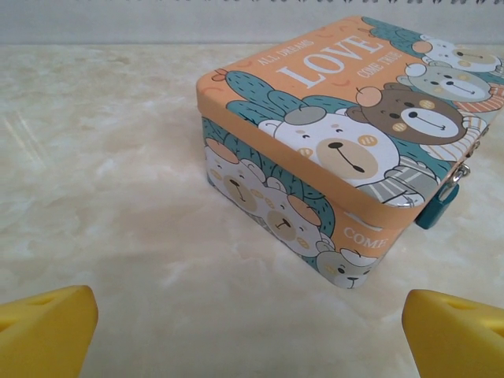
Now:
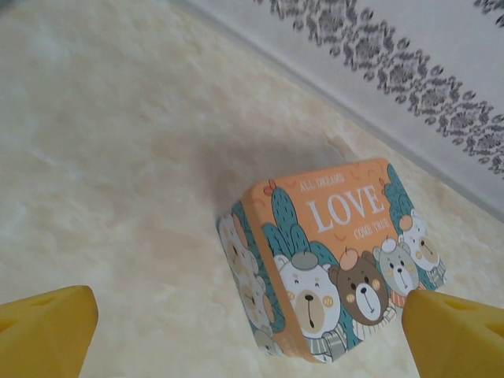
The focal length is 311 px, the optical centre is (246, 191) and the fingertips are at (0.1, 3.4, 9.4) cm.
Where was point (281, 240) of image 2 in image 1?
[260, 109]
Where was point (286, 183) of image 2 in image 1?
[239, 65]
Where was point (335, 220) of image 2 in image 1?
[325, 72]
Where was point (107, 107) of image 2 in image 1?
[45, 136]
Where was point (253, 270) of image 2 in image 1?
[260, 181]
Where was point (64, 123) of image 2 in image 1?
[2, 166]
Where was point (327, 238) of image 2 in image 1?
[325, 88]
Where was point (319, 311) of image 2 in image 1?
[361, 153]
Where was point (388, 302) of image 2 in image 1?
[460, 113]
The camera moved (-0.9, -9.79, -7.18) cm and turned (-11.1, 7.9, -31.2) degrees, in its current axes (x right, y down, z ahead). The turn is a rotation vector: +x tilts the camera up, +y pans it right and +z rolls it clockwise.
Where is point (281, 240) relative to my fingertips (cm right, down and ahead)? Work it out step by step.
Match in image 1: (260, 109)
Lens distortion: small
Without the rotation = (260, 109) rotated by (11.1, -7.9, 31.2) degrees = (278, 53)
Parallax in y = 53 − 240 = -187 px
Pixels from centre = 53 − 191 = -138 px
Depth = (focal length × move down − pixels from centre × move ahead) ÷ parallax = (311 × (-9.79) − (-138) × (-7.18)) ÷ (-187) = (-3044.69 − 990.84) ÷ (-187) = -4035.53 ÷ (-187) = 21.6 cm
Right of the camera = (x − centre x) × depth ÷ focal length = (281 − 246) × 21.6 ÷ 311 = 2.4 cm
Down from the camera = (y − centre y) × depth ÷ focal length = (240 − 191) × 21.6 ÷ 311 = 3.4 cm
Offset = (right, down, depth) − fingertips = (2.4, 3.4, 21.6) − (0.1, 3.4, 9.4) = (2.3, 0.0, 12.2) cm
Between the fingers? no
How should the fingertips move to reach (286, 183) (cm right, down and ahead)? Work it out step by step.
Match in image 1: (239, 65)
Lens distortion: small
Without the rotation = (239, 65) rotated by (11.1, -7.9, 31.2) degrees = (285, -4)
Parallax in y = -4 − 183 = -187 px
Pixels from centre = -4 − 191 = -195 px
Depth = (focal length × move down − pixels from centre × move ahead) ÷ parallax = (311 × (-9.79) − (-195) × (-7.18)) ÷ (-187) = (-3044.69 − 1400.1) ÷ (-187) = -4444.79 ÷ (-187) = 23.8 cm
Right of the camera = (x − centre x) × depth ÷ focal length = (286 − 246) × 23.8 ÷ 311 = 3.1 cm
Down from the camera = (y − centre y) × depth ÷ focal length = (183 − 191) × 23.8 ÷ 311 = -0.6 cm
Offset = (right, down, depth) − fingertips = (3.1, -0.6, 23.8) − (0.1, 3.4, 9.4) = (3.0, -4.0, 14.4) cm
Between the fingers? no
